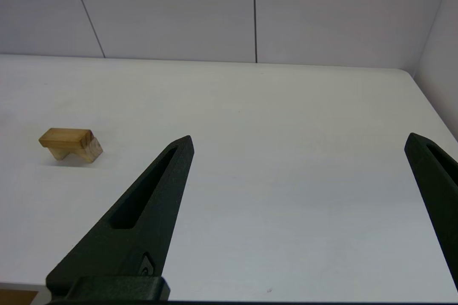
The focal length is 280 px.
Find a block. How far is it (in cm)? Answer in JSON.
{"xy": [65, 141], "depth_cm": 37.5}
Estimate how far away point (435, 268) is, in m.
0.29
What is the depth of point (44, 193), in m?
0.36
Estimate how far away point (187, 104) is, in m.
0.53
